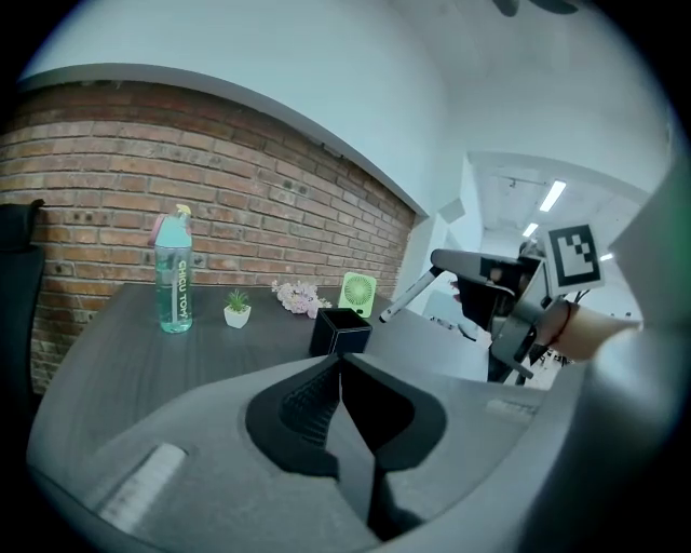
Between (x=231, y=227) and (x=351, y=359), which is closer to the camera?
(x=351, y=359)

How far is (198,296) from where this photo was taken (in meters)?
0.432

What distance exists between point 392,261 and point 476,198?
9.733 feet

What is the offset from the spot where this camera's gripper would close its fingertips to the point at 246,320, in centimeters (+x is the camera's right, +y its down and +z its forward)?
(-26.7, 6.9, 28.2)

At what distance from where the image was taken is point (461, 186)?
1.056 m

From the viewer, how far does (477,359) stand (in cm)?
46.3

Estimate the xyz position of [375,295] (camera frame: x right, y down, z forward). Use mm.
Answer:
(192, 125, 975)

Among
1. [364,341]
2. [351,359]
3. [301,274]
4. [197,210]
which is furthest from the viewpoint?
[301,274]

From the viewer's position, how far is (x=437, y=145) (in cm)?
107.3

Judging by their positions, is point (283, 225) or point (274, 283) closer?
point (274, 283)

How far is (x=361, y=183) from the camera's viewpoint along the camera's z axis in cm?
85.4

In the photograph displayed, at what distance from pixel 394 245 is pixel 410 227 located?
0.283m

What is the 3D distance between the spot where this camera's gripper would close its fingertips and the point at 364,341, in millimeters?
229

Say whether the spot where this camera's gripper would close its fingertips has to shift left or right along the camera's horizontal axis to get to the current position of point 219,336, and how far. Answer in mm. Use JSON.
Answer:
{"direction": "left", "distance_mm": 298}

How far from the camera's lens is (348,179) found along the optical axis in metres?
0.792

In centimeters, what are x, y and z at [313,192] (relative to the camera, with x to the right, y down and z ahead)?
(-13.7, -37.7, 69.6)

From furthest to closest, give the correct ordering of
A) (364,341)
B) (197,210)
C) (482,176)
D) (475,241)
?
(475,241) > (482,176) > (197,210) > (364,341)

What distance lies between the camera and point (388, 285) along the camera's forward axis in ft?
4.544

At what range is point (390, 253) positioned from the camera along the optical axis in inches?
49.66

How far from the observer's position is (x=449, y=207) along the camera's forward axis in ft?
3.916

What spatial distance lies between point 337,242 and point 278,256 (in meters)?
0.333

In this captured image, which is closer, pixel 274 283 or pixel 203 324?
pixel 203 324

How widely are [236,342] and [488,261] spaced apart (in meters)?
0.465

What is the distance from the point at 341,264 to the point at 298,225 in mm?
351

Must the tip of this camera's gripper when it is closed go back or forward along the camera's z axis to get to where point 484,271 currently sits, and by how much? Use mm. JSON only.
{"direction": "forward", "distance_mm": 30}

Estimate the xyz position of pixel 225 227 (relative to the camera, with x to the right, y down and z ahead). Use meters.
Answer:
(-0.433, -0.174, 0.508)

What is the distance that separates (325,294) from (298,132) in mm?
744
